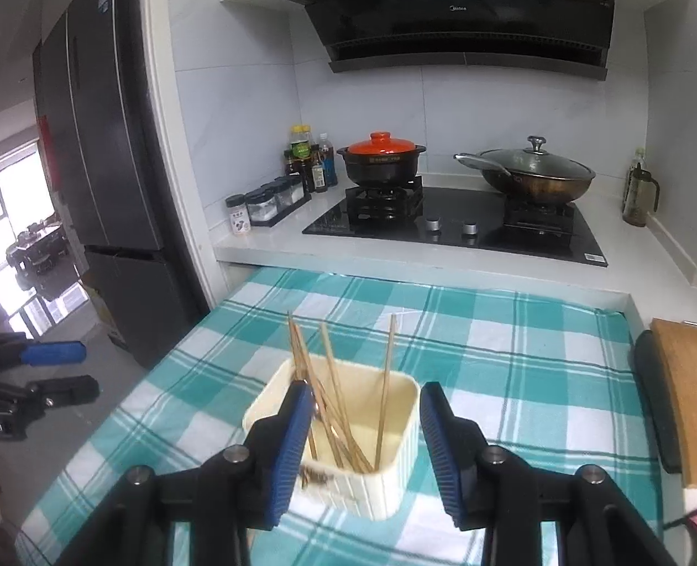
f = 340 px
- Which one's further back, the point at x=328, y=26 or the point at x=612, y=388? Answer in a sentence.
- Of the pair the point at x=328, y=26 and the point at x=612, y=388, the one farther out is the point at x=328, y=26.
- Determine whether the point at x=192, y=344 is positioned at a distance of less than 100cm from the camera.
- yes
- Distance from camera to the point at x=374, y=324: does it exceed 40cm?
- yes
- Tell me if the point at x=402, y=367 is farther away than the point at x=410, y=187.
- no
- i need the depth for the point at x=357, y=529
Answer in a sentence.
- Seen from the camera, the point at x=357, y=529 lies at a depth of 30.2cm.
